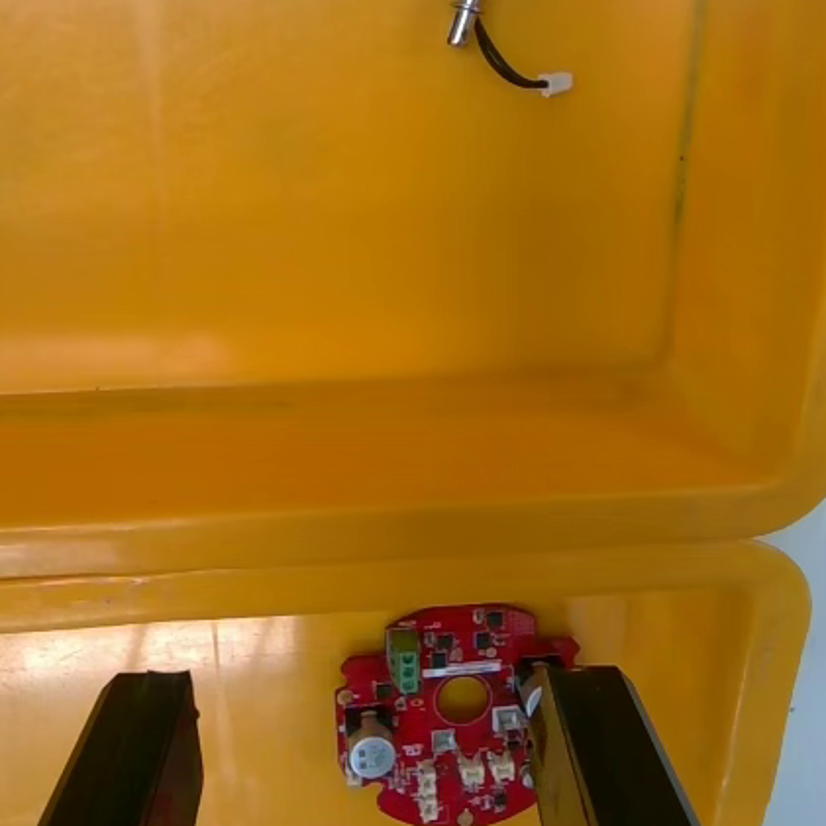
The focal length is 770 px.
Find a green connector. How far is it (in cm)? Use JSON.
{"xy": [401, 648], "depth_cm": 26.8}
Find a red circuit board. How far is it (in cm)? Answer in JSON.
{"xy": [436, 770], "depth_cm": 27.8}
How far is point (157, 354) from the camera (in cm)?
23.5
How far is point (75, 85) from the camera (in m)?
0.208
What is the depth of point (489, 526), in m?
0.188
